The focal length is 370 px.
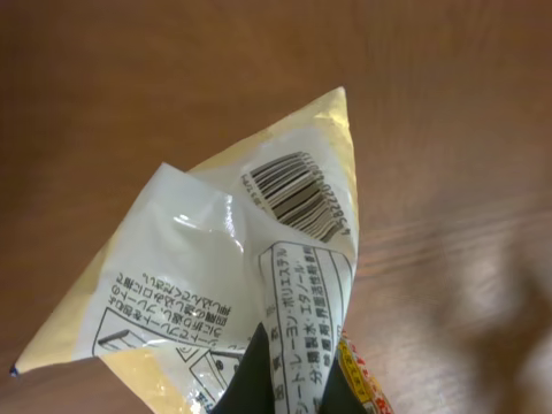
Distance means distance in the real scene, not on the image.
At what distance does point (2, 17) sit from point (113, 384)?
278mm

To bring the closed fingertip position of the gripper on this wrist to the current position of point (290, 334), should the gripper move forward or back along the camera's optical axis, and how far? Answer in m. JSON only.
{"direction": "back", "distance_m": 0.026}

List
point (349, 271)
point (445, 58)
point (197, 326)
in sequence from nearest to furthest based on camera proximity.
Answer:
point (349, 271) < point (197, 326) < point (445, 58)

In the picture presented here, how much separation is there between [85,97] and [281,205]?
24.5 cm

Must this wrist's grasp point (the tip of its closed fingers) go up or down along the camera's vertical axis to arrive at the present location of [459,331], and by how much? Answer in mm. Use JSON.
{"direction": "down", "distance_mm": 81}

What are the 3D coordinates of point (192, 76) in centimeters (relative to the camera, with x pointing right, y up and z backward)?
(-6.4, 10.0, -28.9)

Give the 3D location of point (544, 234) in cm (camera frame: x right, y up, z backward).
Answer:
(25.6, -2.6, -34.1)

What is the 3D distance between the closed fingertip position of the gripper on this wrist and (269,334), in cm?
2.7

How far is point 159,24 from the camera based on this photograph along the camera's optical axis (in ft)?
0.933

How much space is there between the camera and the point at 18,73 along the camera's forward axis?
273mm

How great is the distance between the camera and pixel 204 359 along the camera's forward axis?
10.7 cm

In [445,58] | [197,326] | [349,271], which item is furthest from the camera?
[445,58]

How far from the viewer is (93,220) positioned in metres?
0.284

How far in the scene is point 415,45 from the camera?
12.36 inches

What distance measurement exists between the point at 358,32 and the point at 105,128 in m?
0.214

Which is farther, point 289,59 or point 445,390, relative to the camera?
point 445,390

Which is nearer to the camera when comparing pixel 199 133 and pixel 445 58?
pixel 199 133

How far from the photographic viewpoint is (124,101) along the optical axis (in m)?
0.283

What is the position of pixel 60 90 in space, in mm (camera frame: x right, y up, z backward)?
(-156, 85, -277)

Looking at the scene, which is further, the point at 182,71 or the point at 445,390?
the point at 445,390

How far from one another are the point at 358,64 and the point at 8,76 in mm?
262

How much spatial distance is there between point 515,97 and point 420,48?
0.103 metres

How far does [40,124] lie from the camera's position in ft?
0.906

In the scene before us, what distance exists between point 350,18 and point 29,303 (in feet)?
1.089

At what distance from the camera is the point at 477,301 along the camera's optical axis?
33.4 centimetres

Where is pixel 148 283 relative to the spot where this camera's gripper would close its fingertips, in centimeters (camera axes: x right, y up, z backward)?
(-3.8, 1.3, -0.8)

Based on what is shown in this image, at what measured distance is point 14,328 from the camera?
0.279 meters
